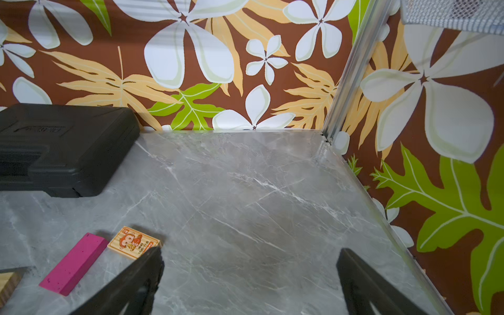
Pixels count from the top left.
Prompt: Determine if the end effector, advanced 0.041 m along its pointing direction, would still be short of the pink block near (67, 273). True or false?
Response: True

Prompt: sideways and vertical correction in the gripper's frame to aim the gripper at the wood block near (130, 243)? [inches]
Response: It's 6 in to the left and 4 in down.

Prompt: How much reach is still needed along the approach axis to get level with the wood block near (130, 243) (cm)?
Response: The wood block near (130, 243): 10 cm.

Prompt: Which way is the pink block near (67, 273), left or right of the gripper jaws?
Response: Hmm, left.

